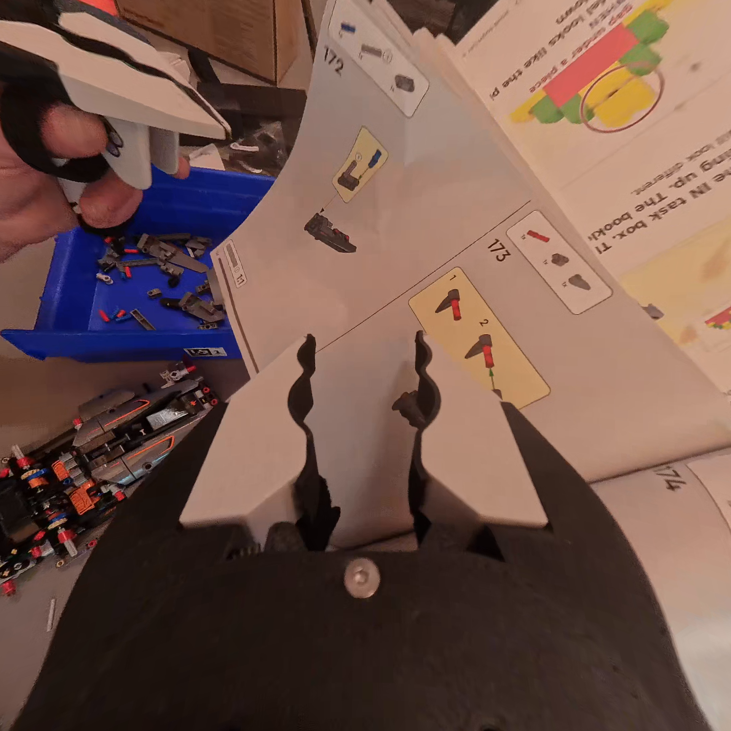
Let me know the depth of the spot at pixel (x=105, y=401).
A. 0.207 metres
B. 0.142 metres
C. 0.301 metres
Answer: C
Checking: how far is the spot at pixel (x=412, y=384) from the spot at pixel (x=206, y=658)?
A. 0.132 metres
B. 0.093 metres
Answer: A
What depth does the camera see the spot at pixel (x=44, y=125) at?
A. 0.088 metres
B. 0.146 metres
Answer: B
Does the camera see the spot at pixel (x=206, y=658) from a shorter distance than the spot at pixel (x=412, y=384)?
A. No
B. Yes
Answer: B
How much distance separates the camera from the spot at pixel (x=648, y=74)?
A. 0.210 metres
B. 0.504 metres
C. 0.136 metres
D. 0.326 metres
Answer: C
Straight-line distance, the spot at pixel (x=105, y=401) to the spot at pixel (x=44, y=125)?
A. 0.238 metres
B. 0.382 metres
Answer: A
